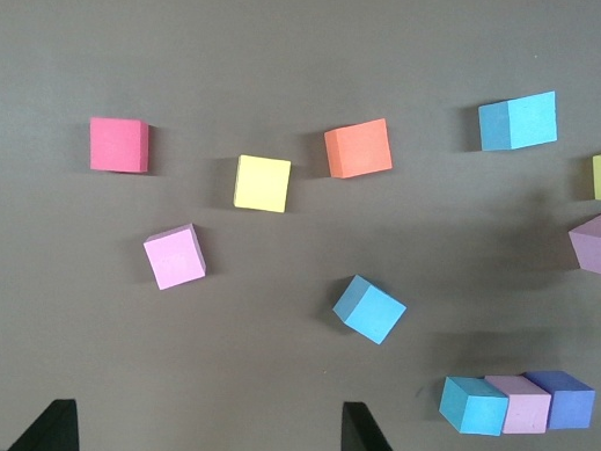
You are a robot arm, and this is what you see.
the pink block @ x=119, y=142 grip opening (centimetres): 6.5
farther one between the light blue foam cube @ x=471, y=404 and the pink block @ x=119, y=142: light blue foam cube
